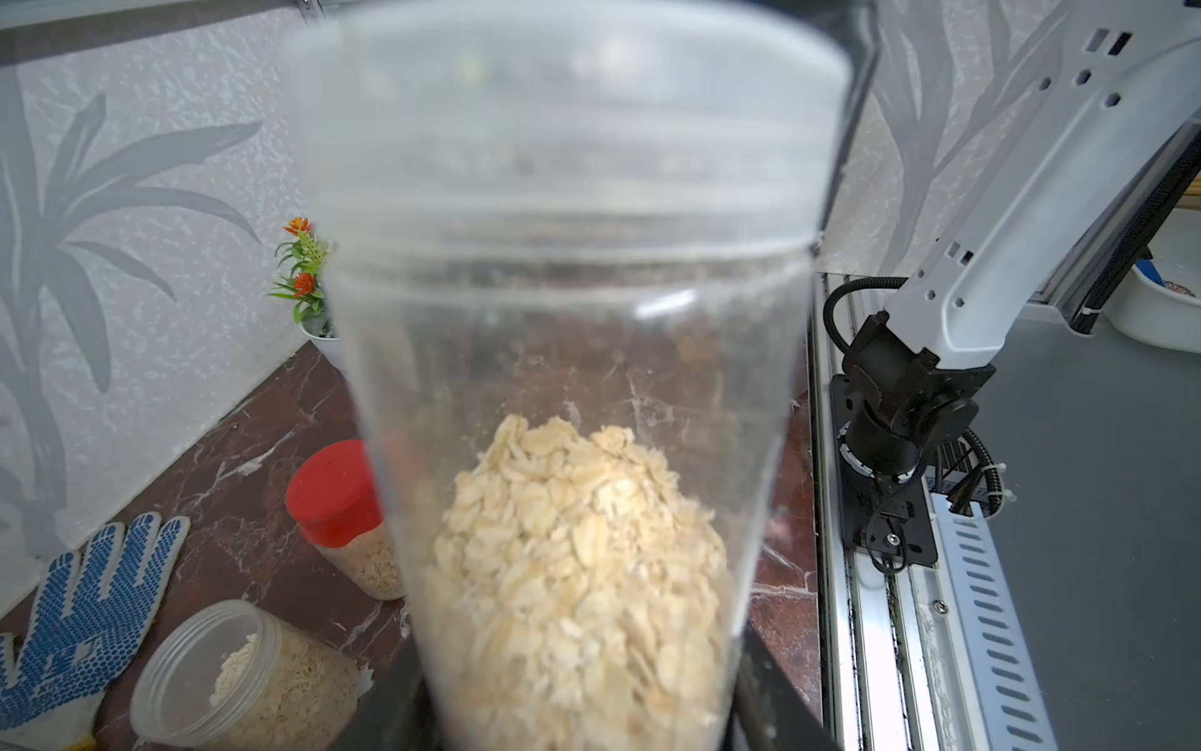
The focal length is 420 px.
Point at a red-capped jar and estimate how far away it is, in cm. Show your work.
Position in the image: (331, 489)
Endpoints: (318, 452), (356, 585)
Size in the image = √((356 − 318)² + (585 − 452)²) = 138 px
Physical size ≈ 10.4 cm
Distance from the camera = focal length × physical size ÷ size in the image = 420 × 10.4 ÷ 138 = 31.7 cm
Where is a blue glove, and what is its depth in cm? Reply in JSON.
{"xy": [110, 619], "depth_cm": 37.7}
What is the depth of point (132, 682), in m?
0.346
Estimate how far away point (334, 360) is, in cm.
47.4
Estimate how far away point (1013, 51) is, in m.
0.445
